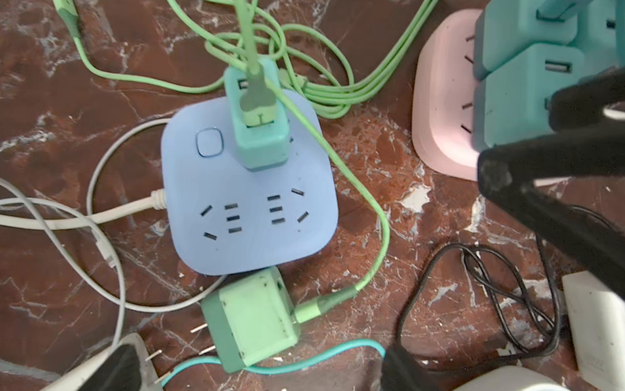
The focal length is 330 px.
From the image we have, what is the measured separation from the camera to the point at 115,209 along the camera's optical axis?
7.50 inches

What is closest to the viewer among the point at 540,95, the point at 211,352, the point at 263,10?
the point at 540,95

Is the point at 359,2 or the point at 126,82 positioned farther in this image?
the point at 359,2

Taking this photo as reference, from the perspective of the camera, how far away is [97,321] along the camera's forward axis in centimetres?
20.0

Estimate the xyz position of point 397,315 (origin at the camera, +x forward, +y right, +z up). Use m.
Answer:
(0.226, 0.051, -0.070)

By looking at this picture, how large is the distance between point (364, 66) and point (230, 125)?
0.362 feet

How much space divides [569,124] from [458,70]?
8.6 cm

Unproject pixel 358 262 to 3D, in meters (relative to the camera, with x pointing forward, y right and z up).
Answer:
(0.226, 0.027, -0.040)

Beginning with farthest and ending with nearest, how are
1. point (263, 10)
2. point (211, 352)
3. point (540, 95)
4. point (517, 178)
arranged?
1. point (263, 10)
2. point (211, 352)
3. point (540, 95)
4. point (517, 178)

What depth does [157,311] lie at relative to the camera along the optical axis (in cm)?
20.2

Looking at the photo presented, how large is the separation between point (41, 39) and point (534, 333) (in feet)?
1.278

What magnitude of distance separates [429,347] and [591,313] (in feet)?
0.283

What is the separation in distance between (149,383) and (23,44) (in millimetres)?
244

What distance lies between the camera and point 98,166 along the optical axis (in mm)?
208

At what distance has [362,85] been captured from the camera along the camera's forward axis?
0.230m

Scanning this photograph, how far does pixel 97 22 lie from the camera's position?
0.728 ft

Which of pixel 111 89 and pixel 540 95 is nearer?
pixel 540 95

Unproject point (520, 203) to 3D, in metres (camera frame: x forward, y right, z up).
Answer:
(0.112, 0.062, -0.002)

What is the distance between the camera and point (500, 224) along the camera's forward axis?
0.241 metres

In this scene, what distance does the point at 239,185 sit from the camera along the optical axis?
18.8cm

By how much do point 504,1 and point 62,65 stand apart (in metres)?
0.286

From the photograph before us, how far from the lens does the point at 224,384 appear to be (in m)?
0.207

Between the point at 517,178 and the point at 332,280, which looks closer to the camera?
the point at 517,178
